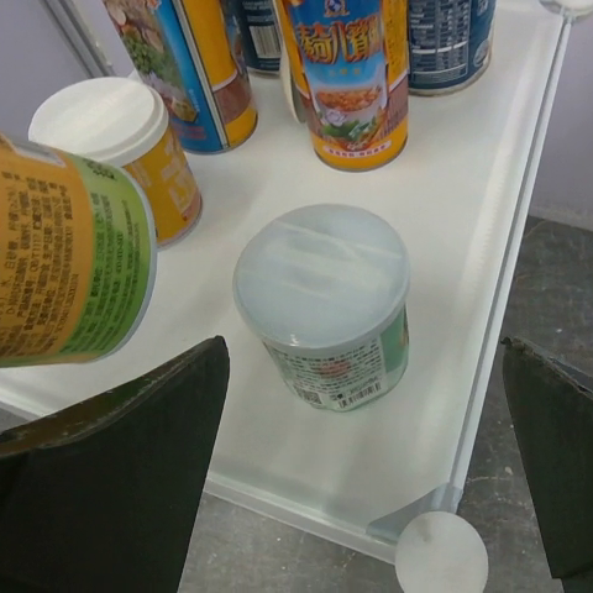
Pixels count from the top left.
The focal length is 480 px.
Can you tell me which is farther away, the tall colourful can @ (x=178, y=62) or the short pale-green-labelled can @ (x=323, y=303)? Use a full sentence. Depth comparison of the tall colourful can @ (x=178, y=62) and the short pale-green-labelled can @ (x=323, y=303): the farther is the tall colourful can.
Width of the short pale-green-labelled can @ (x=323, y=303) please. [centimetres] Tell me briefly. The short pale-green-labelled can @ (x=323, y=303) has a width of 6.2 cm.
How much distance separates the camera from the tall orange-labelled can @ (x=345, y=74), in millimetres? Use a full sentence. The distance from the camera to the tall orange-labelled can @ (x=345, y=74) is 246 mm.
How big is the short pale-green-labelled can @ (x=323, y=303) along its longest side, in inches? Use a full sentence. The estimate for the length of the short pale-green-labelled can @ (x=323, y=303) is 3.5 in.
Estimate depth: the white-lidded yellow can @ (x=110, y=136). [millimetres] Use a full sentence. The range from the camera to the white-lidded yellow can @ (x=110, y=136) is 226 mm.
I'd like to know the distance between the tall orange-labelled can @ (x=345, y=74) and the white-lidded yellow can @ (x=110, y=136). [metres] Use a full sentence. As the crow flies, the tall orange-labelled can @ (x=345, y=74) to the white-lidded yellow can @ (x=110, y=136) is 0.118 m.
